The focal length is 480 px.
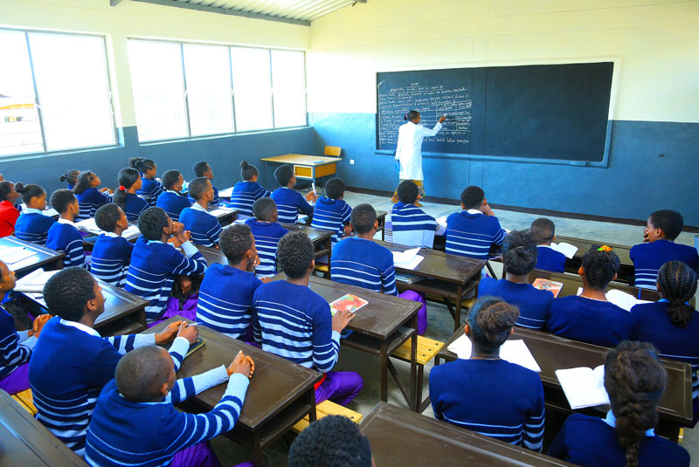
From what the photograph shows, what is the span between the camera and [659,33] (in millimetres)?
5879

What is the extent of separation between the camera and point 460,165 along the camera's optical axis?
7.71m

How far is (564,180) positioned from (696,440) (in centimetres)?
488

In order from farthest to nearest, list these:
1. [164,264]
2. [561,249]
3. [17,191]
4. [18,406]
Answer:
[17,191], [561,249], [164,264], [18,406]

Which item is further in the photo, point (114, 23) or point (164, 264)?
point (114, 23)

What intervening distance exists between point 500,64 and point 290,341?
6.16 m

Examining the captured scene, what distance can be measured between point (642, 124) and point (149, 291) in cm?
628

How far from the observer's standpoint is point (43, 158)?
5.71 meters

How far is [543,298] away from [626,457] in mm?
1063

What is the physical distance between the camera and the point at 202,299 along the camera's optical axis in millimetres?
2465

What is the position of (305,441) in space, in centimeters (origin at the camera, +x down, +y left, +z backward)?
(41, 9, -95)

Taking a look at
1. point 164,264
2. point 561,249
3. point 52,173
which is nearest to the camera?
point 164,264

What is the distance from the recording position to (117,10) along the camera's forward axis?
242 inches

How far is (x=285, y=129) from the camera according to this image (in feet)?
29.3

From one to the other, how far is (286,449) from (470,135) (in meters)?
6.13

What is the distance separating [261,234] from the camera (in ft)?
11.7

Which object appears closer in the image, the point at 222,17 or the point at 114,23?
the point at 114,23

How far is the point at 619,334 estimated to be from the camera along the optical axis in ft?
7.11

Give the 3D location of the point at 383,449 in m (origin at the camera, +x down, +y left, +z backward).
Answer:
(0.65, -0.10, -1.44)

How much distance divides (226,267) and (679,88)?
20.3 ft

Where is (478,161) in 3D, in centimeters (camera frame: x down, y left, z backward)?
(-114, -203, -753)

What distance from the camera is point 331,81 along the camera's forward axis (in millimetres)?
8883

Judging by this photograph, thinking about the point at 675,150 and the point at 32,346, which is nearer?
the point at 32,346
